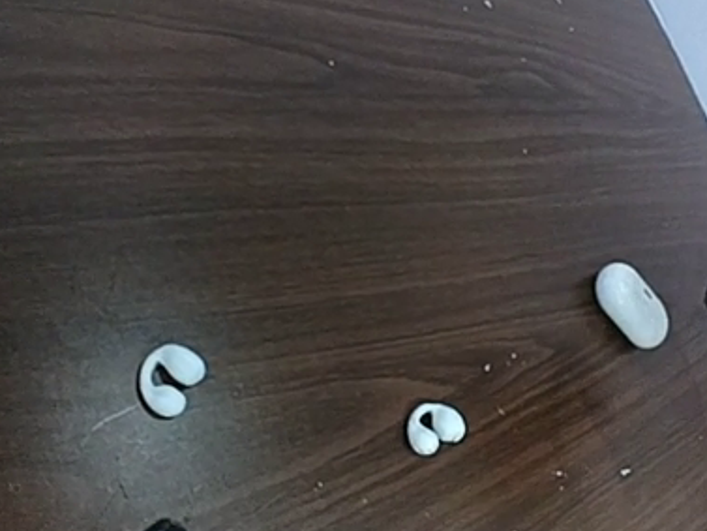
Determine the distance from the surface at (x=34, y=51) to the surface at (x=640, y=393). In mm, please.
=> 409
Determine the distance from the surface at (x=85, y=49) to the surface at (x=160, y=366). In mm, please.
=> 153
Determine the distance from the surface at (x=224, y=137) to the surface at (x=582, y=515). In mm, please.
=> 281
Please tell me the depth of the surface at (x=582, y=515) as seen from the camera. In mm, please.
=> 325
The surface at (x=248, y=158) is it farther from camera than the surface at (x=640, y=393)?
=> no
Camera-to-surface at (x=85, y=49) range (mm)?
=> 274
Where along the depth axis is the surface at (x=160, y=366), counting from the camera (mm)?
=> 243
